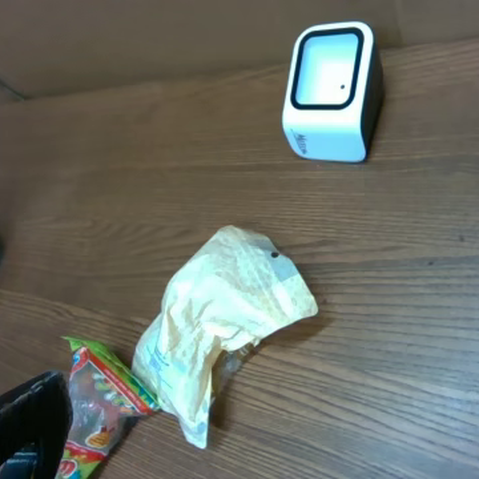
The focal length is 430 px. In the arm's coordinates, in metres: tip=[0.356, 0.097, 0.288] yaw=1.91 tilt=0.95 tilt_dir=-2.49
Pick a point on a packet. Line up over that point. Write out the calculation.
Packet: pixel (109, 397)
Where the gripper would land: (425, 432)
Offset right in the image ≈ -0.289 m
Offset up in the image ≈ 0.033 m
Image right, in the arm's axes = (cos(yaw), sin(yaw)) = (cos(1.91), sin(1.91)) = (-0.333, 0.943)
Image up, in the arm's axes = (-sin(yaw), cos(yaw)) = (-0.943, -0.333)
Move = offset right × image right + offset up × image up = -0.289 × (-0.333, 0.943) + 0.033 × (-0.943, -0.333) = (0.065, -0.284) m
New position = tip + move = (0.356, 0.097) + (0.065, -0.284) = (0.421, -0.187) m
Length of the move = √(0.065² + (-0.284)²) = 0.291 m
Already lined up (within 0.02 m)? 0.291 ≥ 0.02, so no
